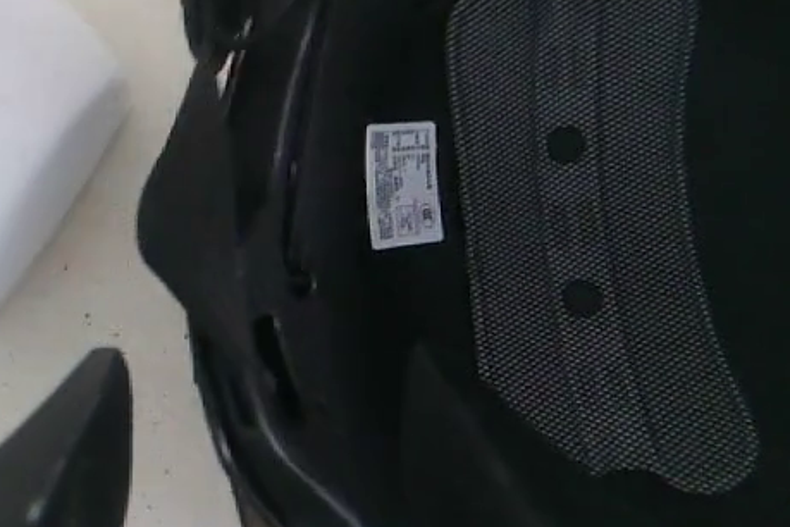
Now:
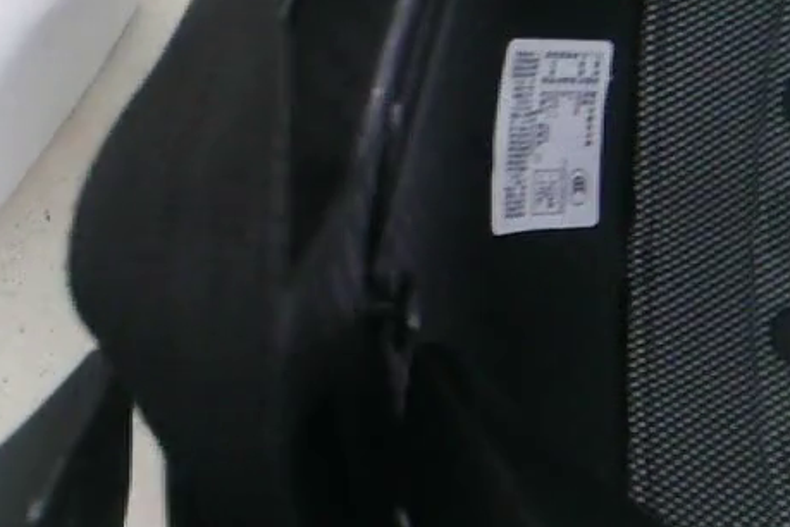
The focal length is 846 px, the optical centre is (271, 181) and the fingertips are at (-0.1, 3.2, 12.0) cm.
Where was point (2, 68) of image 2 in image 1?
[44, 159]
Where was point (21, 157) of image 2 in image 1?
[46, 228]
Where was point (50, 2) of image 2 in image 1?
[73, 116]
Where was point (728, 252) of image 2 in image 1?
[529, 249]
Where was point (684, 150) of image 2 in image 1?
[490, 185]
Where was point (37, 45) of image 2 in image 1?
[65, 143]
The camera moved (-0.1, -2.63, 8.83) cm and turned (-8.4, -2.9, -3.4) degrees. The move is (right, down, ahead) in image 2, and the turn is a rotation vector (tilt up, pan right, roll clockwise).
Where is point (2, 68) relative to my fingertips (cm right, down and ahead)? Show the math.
Match in image 1: (44, 159)
Lens distortion: small
With the camera's turn undone = (44, 159) rotated by (8.4, 2.9, 3.4) degrees = (92, 22)
Disparity in x = 92 - 2 = 90 px
Pixels from centre = 92 - 271 = -179 px
Depth = (focal length × move right - pixels from centre × move ahead) / disparity = (846 × (-0.1) - (-179) × 8.83) / 90 = (-84.6 - (-1580.57)) / 90 = 1495.97 / 90 = 16.6 cm
Right of the camera = (x - centre x) × depth / focal length = (2 - 271) × 16.6 / 846 = -5.3 cm
Down from the camera = (y - centre y) × depth / focal length = (68 - 181) × 16.6 / 846 = -2.2 cm
From the fingertips = (right, down, depth) - fingertips = (-5.3, -2.2, 16.6) - (-0.1, 3.2, 12.0) = (-5.2, -5.4, 4.6) cm
Would the fingertips close on that exact spot? no
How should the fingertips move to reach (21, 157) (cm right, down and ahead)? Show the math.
Match in image 1: (46, 228)
Lens distortion: small
With the camera's turn undone = (46, 228) rotated by (8.4, 2.9, 3.4) degrees = (92, 92)
Disparity in x = 92 - 21 = 71 px
Pixels from centre = 92 - 271 = -179 px
Depth = (focal length × move right - pixels from centre × move ahead) / disparity = (846 × (-0.1) - (-179) × 8.83) / 71 = (-84.6 - (-1580.57)) / 71 = 1495.97 / 71 = 21.1 cm
Right of the camera = (x - centre x) × depth / focal length = (21 - 271) × 21.1 / 846 = -6.2 cm
Down from the camera = (y - centre y) × depth / focal length = (157 - 181) × 21.1 / 846 = -0.6 cm
From the fingertips = (right, down, depth) - fingertips = (-6.2, -0.6, 21.1) - (-0.1, 3.2, 12.0) = (-6.1, -3.8, 9.1) cm
Would the fingertips close on that exact spot? no
